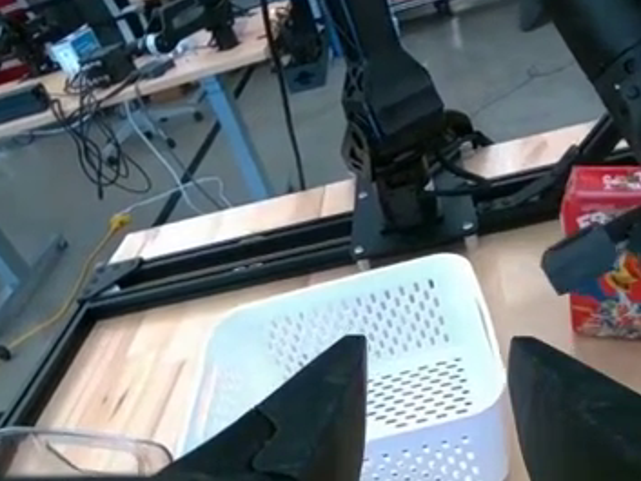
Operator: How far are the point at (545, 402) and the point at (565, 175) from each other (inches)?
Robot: 19.4in
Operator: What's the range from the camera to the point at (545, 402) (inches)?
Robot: 3.3in
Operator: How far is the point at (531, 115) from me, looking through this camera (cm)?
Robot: 271.5cm
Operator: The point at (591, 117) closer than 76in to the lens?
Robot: no
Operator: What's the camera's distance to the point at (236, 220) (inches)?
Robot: 29.5in
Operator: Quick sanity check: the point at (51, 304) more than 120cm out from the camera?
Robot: yes
